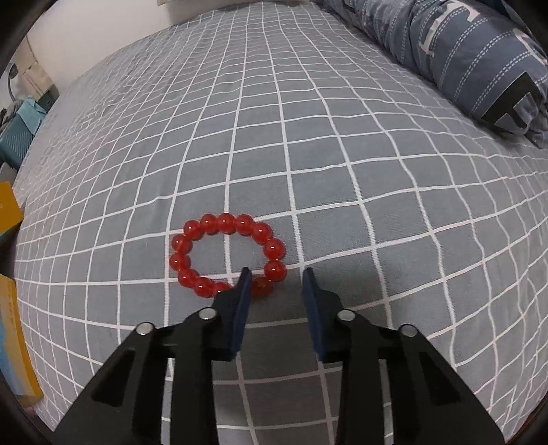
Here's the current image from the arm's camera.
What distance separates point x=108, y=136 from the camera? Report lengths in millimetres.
248 millimetres

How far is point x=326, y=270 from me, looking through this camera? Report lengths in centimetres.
12.9 centimetres

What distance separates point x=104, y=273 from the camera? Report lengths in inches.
5.4 inches

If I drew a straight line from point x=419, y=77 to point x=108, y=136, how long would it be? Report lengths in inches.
22.9 inches

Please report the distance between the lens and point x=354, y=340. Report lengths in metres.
0.061 metres

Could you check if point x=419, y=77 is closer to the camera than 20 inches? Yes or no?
Yes

